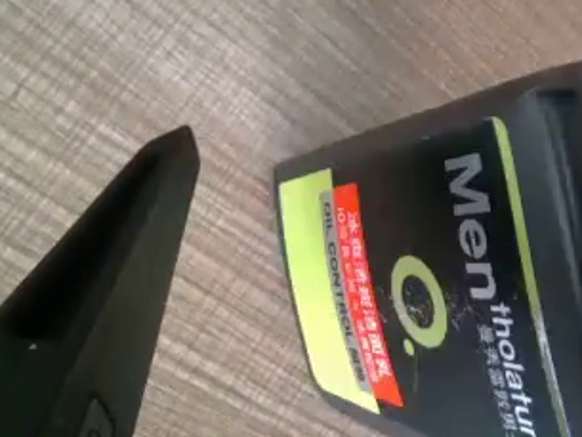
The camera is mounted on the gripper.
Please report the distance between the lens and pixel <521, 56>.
About 18cm
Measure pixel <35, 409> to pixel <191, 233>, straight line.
About 9cm
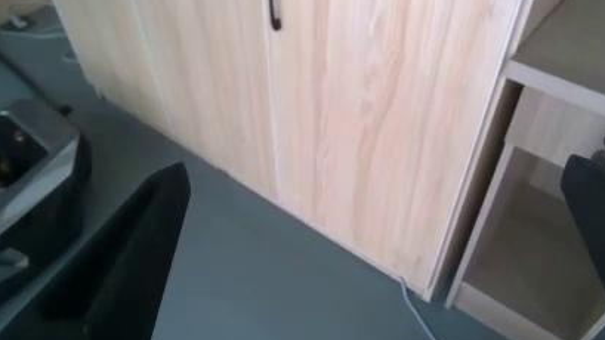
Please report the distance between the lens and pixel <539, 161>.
About 115cm
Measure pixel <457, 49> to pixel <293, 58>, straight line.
About 32cm
